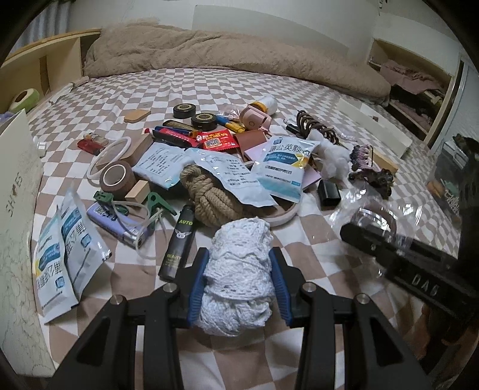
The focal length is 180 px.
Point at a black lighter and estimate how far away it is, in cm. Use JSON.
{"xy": [179, 243], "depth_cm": 15.2}
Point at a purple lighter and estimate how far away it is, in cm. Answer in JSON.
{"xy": [119, 225], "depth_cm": 14.8}
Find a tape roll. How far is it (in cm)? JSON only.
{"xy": [115, 177], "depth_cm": 16.9}
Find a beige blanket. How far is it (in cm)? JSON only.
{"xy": [209, 51], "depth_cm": 64.0}
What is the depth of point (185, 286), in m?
0.079
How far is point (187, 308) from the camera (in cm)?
6.8
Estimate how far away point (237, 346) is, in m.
0.104
